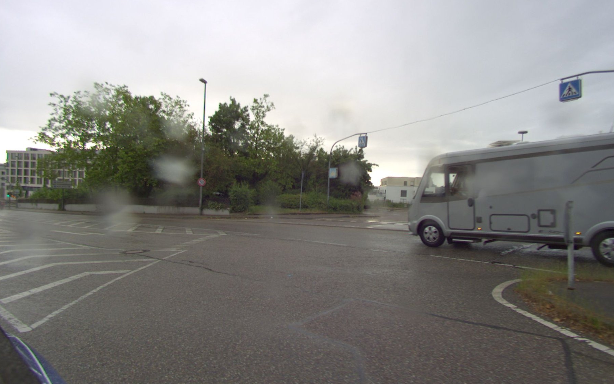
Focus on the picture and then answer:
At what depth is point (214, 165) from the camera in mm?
27681

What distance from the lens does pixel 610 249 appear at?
21.7ft

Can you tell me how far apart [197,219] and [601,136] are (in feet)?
71.3

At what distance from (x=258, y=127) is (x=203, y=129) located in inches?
269

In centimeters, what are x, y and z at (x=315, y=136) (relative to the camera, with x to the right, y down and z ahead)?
(80, -505, 3172)

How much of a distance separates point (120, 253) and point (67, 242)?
13.8ft

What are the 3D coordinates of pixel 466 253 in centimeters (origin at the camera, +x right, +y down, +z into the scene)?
(405, 153, 862)

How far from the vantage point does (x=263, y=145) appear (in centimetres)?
3359

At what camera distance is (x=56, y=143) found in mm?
42885

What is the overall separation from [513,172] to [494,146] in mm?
753

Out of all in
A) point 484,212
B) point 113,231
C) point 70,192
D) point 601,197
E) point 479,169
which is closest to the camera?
point 601,197

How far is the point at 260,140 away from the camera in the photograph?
3296cm

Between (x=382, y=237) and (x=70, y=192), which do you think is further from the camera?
(x=70, y=192)

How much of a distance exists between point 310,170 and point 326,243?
2205cm

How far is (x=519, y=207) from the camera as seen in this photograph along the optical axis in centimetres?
782

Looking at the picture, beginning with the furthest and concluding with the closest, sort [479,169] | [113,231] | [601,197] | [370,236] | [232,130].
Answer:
[232,130]
[113,231]
[370,236]
[479,169]
[601,197]

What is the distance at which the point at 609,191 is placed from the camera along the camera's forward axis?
6665 millimetres

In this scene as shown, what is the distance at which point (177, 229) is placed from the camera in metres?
16.6

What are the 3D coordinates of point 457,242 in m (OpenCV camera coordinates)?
(3.97, 1.28, 8.93)

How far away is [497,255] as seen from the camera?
26.4 feet

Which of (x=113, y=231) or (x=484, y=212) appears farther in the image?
(x=113, y=231)

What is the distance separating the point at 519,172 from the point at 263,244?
7.11 m

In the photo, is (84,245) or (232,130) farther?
(232,130)
